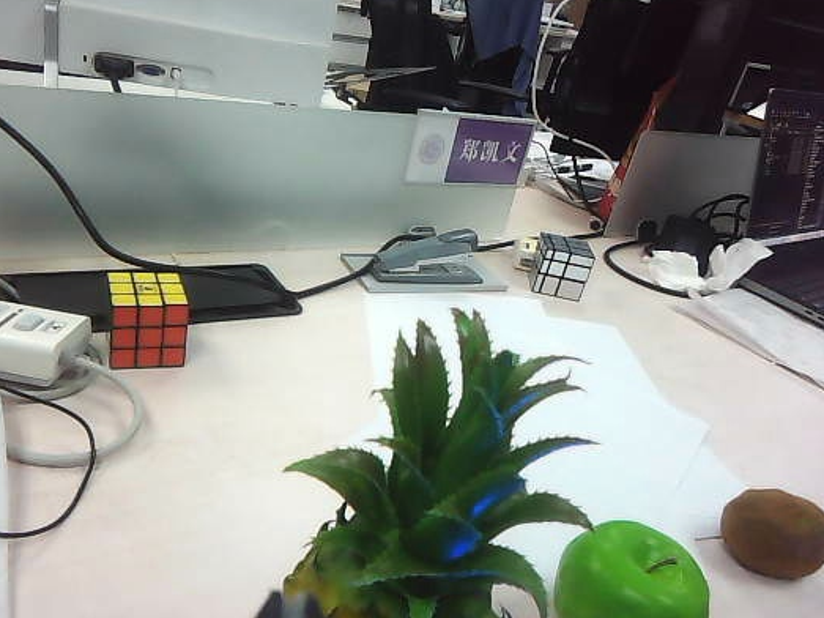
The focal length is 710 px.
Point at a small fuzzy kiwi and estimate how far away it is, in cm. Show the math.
Pixel: (777, 533)
Endpoints: (763, 574), (790, 493)
Apparent size = √((790 - 763)² + (574 - 493)²) = 85 px
True size ≈ 5.7 cm
Distance from the camera = focal length × true size / apparent size = 710 × 5.7 / 85 = 47.6 cm
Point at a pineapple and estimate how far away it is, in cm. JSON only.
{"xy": [402, 569], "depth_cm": 24.7}
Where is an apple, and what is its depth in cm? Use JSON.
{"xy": [629, 588], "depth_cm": 36.9}
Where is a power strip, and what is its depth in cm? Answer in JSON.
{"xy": [13, 341], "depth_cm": 49.7}
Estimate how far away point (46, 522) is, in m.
0.418
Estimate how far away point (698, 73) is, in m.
1.135
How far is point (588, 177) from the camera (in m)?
1.307
